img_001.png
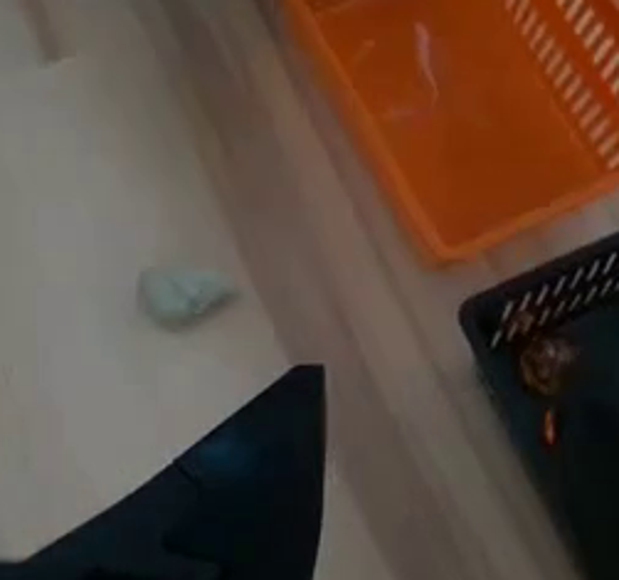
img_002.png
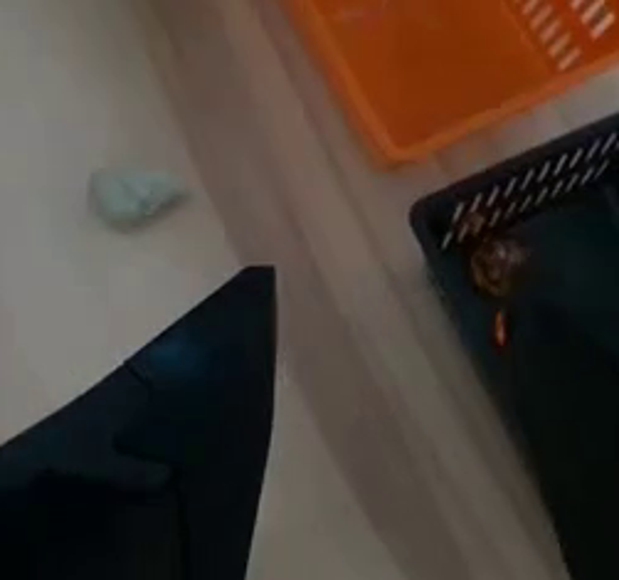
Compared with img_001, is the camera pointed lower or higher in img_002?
lower
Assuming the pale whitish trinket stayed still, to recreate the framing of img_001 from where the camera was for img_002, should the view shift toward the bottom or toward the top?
toward the top
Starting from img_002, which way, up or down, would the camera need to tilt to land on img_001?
up
